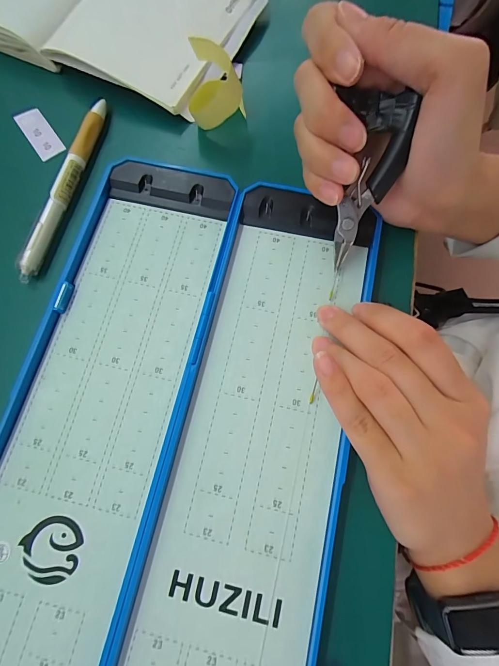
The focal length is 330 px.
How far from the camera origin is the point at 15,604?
153 millimetres

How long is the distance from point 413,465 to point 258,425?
0.243ft

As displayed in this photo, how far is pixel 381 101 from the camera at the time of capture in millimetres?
159

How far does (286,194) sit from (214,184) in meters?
0.047

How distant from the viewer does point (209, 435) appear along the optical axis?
0.570ft

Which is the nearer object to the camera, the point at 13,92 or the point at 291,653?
the point at 291,653

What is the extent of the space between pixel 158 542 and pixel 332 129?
21.4cm

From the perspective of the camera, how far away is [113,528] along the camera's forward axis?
0.531ft

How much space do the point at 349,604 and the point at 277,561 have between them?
0.038 metres

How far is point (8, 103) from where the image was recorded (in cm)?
27.2

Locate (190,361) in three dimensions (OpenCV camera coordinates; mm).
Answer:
(-32, 15, 178)

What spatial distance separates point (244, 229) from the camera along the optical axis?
0.208 meters

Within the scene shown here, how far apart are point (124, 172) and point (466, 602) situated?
30.8 centimetres

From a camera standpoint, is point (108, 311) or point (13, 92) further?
point (13, 92)

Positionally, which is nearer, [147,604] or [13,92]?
[147,604]

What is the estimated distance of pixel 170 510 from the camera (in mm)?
164

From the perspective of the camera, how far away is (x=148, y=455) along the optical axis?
17.1 centimetres

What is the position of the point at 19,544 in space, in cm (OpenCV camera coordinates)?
(-11.2, 10.3, 16.1)

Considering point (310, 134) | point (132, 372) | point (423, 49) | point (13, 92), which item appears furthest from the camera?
point (13, 92)

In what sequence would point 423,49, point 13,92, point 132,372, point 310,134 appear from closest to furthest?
point 423,49 → point 310,134 → point 132,372 → point 13,92

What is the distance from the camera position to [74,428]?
176mm

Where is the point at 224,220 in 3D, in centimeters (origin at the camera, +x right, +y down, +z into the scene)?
(-1.6, -7.2, 21.0)

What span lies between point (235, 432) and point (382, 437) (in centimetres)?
7.2
